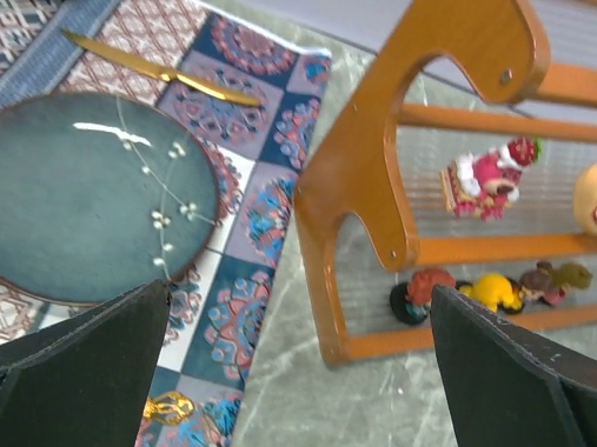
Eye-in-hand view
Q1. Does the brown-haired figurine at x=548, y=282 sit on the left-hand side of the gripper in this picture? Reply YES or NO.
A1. NO

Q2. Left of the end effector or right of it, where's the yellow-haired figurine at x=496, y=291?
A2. I'd say right.

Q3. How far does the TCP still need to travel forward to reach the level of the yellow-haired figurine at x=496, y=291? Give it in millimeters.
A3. 168 millimeters or so.

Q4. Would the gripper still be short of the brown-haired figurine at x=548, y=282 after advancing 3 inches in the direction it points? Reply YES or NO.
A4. YES

